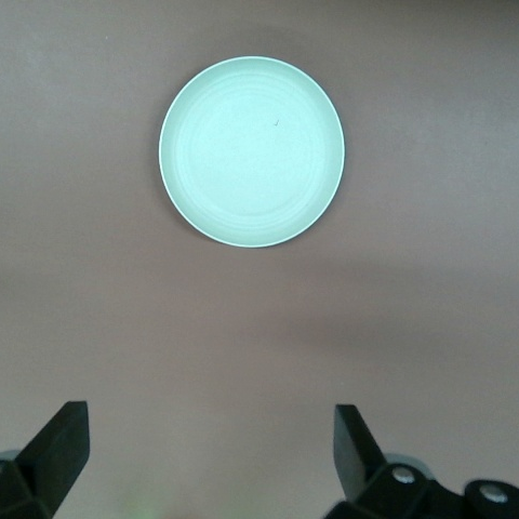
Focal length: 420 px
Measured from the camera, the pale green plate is 0.524 metres away.
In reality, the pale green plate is 0.226 metres wide.
